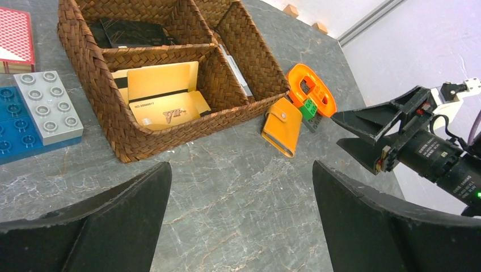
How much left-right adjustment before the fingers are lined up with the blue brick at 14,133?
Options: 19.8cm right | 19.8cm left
19.8cm left
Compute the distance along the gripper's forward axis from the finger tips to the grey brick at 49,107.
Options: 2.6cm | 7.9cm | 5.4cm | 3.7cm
7.9cm
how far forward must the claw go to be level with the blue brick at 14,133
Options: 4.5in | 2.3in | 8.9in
2.3in
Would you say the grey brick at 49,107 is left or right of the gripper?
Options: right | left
left
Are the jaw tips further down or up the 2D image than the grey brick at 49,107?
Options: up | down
down
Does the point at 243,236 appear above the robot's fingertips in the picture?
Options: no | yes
no
